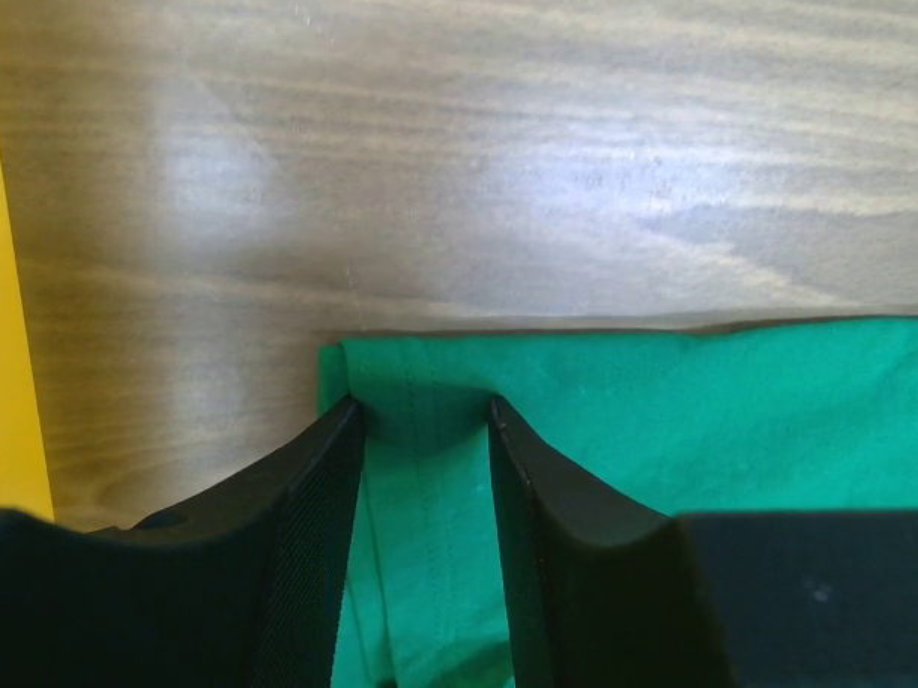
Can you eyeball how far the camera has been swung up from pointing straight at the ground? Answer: Approx. 22°.
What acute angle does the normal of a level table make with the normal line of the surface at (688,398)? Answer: Approx. 1°.
